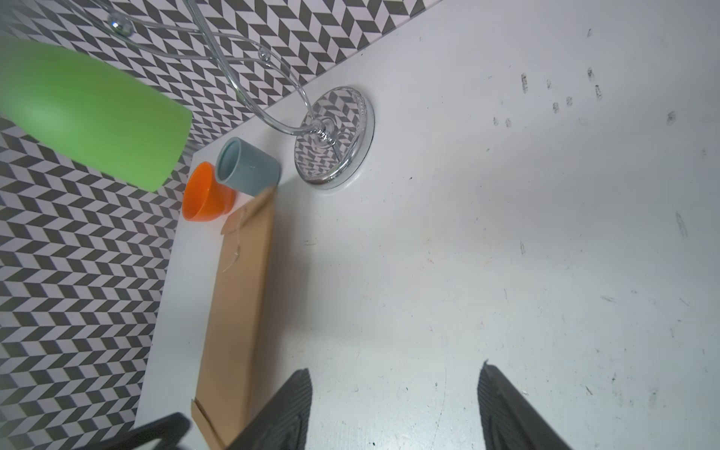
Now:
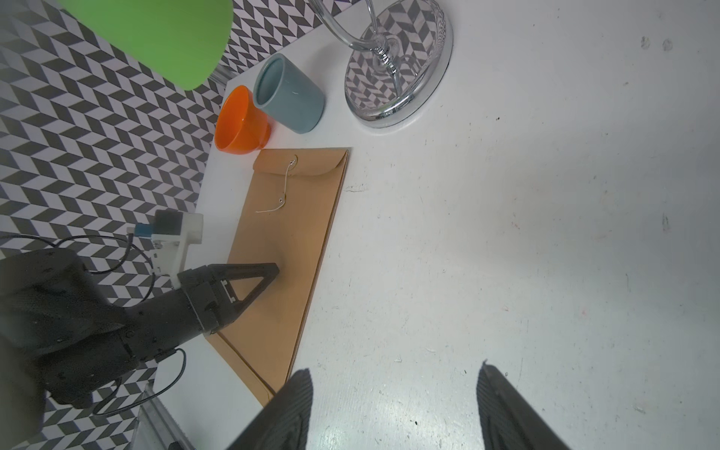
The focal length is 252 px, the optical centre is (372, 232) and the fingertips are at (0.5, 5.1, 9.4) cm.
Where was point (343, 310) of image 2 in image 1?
[307, 352]
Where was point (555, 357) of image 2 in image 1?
[467, 362]
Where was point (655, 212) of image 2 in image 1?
[517, 241]
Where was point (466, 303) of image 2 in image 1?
[402, 329]
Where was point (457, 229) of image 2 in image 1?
[390, 268]
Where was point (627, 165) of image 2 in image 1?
[496, 207]
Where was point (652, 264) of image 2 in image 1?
[519, 280]
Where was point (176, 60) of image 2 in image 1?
[140, 163]
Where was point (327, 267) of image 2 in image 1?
[293, 314]
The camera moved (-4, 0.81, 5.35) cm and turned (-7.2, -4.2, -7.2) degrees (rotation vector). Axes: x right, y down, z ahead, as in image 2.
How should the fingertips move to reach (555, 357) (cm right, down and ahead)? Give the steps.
In image 1: (467, 362)
Lens distortion: small
Without the rotation = (467, 362) rotated by (7.2, 4.2, 7.2) degrees = (468, 339)
Disparity in x = 468 - 555 = -87 px
Pixels from centre = 468 - 372 = 96 px
Depth = (focal length * move right - pixels from centre * move ahead) / disparity = (252 * (-4) - 96 * 5.35) / (-87) = (-1008 - 513.6) / (-87) = -1521.6 / (-87) = 17.5 cm
Right of the camera: about 12.6 cm
Down from the camera: about 8.0 cm
Offset = (right, down, depth) - fingertips = (12.6, 8.0, 17.5) - (0.5, 5.1, 9.4) = (12.1, 2.9, 8.1) cm
Between the fingers? no
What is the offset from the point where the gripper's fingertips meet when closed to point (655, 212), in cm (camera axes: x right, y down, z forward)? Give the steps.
In image 1: (517, 241)
Lens distortion: small
Without the rotation = (517, 241) rotated by (7.2, 4.2, 7.2) degrees = (542, 229)
Disparity in x = 542 - 655 = -113 px
Pixels from centre = 542 - 372 = 170 px
Depth = (focal length * move right - pixels from centre * move ahead) / disparity = (252 * (-4) - 170 * 5.35) / (-113) = (-1008 - 909.5) / (-113) = -1917.5 / (-113) = 17.0 cm
Right of the camera = (x - centre x) * depth / focal length = (655 - 372) * 17.0 / 252 = 19.1 cm
Down from the camera = (y - centre y) * depth / focal length = (212 - 232) * 17.0 / 252 = -1.3 cm
Offset = (right, down, depth) - fingertips = (19.1, -1.3, 17.0) - (0.5, 5.1, 9.4) = (18.6, -6.4, 7.6) cm
Between the fingers? no
